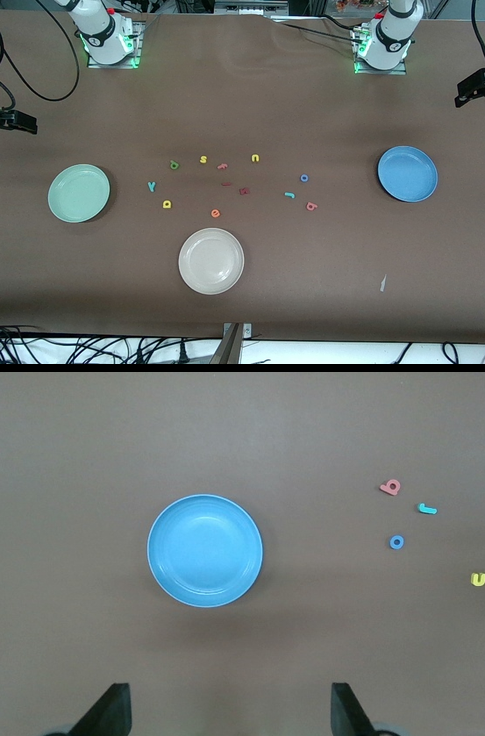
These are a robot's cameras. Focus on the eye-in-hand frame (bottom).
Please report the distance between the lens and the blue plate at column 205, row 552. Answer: Around 607 mm
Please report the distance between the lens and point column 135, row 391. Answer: Around 563 mm
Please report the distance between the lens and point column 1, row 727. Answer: Around 679 mm
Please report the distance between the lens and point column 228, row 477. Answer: Around 588 mm
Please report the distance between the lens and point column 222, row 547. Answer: Around 605 mm
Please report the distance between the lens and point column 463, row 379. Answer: Around 554 mm
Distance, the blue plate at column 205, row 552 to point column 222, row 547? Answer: Around 33 mm
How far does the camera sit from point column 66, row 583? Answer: Around 624 mm
